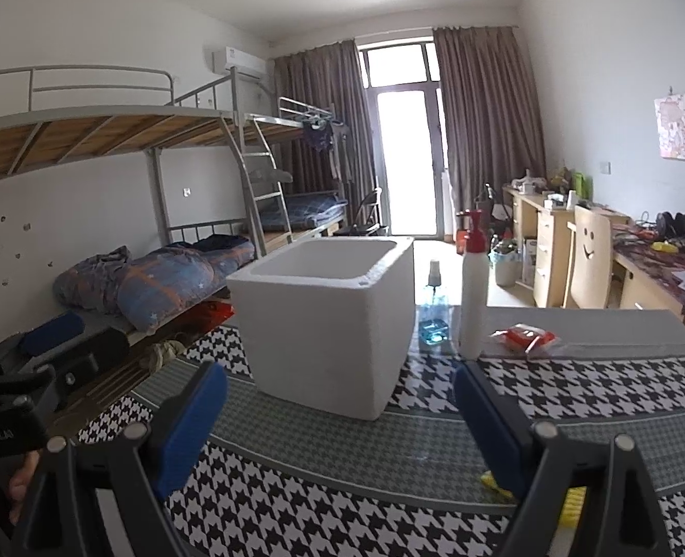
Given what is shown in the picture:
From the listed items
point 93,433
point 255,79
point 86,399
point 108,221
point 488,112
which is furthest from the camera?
point 255,79

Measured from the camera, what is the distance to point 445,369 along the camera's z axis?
390 millimetres

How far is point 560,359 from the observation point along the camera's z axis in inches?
14.03

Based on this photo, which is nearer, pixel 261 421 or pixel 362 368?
pixel 362 368

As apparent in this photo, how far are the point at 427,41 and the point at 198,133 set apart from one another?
3.027 metres

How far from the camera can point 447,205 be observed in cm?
371.5

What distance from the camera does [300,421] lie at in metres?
0.331

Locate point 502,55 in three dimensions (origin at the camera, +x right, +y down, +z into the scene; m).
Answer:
(1.902, -2.649, 2.689)

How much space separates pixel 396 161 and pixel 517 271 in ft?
7.106

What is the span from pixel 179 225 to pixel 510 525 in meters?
3.049

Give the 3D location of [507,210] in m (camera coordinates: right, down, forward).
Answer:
(1.656, -0.678, 2.807)

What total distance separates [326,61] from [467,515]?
4.427 m

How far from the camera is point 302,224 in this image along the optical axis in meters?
3.196

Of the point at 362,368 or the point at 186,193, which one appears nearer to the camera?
the point at 362,368

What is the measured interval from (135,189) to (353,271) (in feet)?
8.172

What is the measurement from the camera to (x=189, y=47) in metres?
2.332

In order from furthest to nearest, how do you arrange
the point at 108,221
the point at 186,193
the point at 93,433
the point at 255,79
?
the point at 255,79 > the point at 186,193 > the point at 108,221 > the point at 93,433

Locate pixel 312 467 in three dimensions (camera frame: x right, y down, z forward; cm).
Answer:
(-2.9, 18.3, 26.7)

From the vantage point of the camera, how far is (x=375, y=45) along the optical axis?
323.9cm

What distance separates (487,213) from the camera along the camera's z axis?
299.3cm

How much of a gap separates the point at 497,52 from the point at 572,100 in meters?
1.465

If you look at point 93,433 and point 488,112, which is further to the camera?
point 488,112

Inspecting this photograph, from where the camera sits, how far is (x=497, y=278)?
2427 mm
